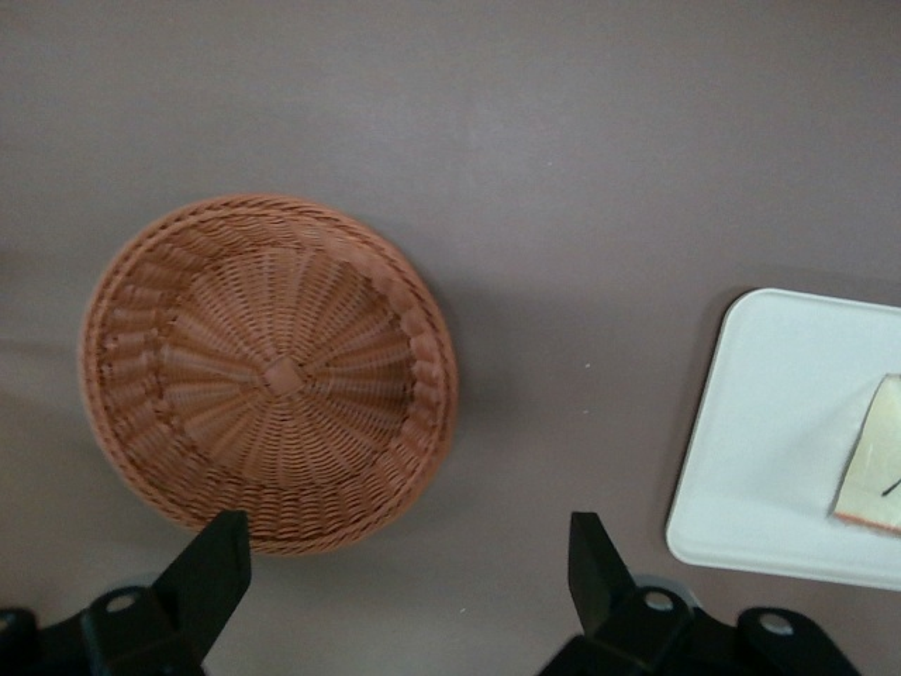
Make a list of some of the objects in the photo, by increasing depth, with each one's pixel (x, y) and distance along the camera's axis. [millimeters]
- brown wicker basket: [279, 361]; 463 mm
- white cutting board: [793, 379]; 478 mm

